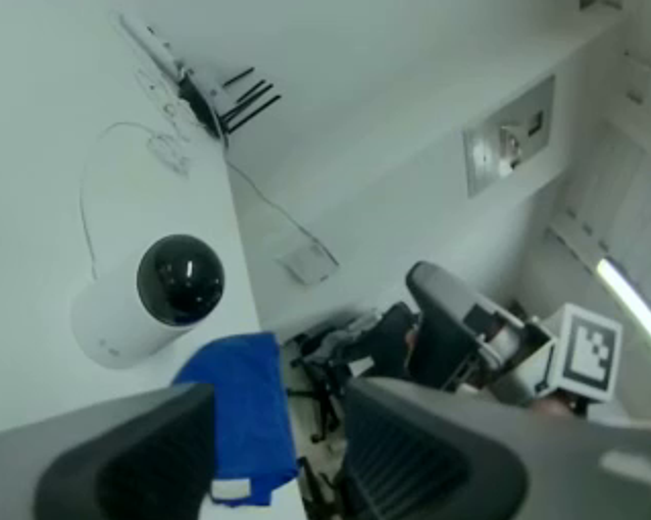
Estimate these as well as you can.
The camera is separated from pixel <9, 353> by 0.12 m.
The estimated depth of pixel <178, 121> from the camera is 0.58 m.
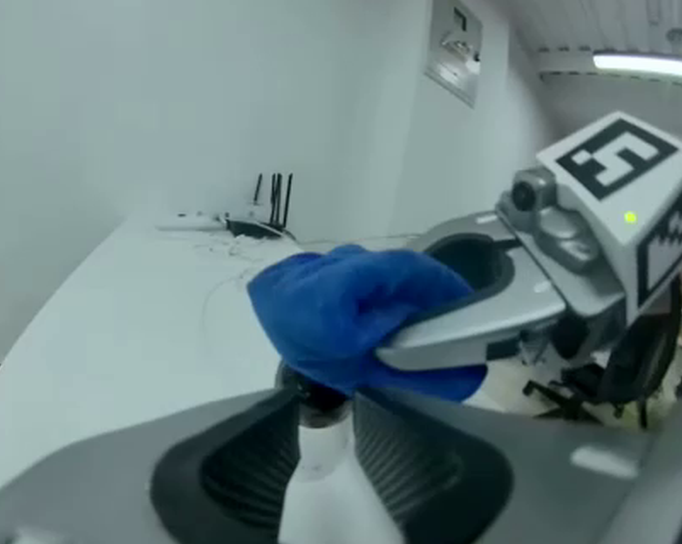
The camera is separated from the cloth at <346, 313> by 0.10 m.
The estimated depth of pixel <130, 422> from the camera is 0.17 m.
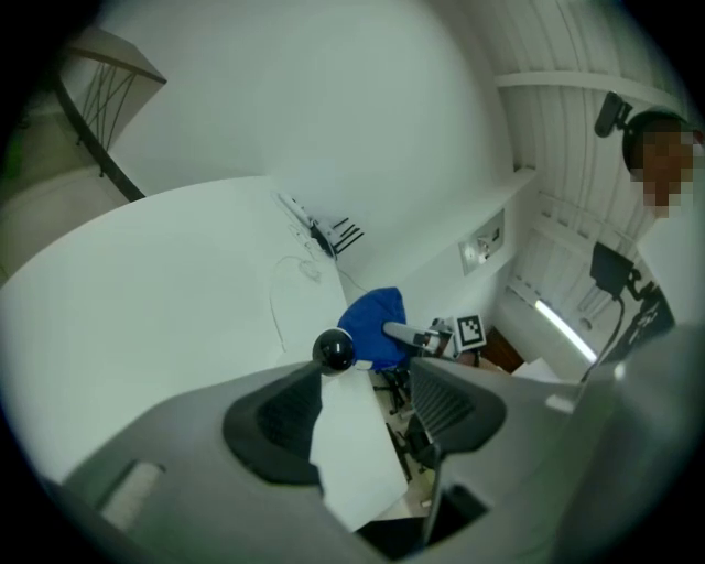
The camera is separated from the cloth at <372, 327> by 0.28 m.
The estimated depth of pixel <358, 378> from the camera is 0.36 m.
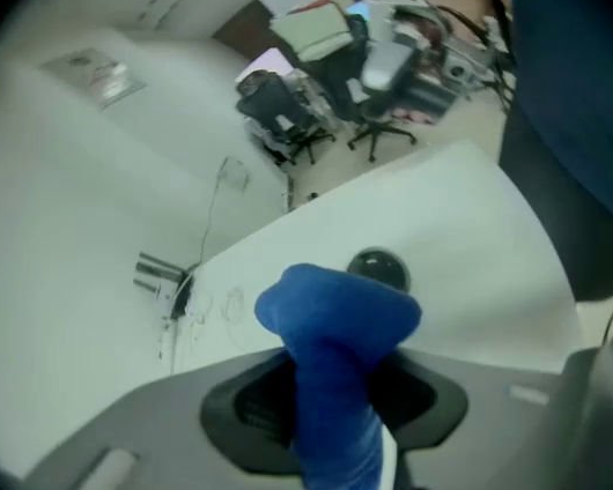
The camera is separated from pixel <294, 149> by 1.84 m.
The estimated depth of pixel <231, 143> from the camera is 1.22 m.
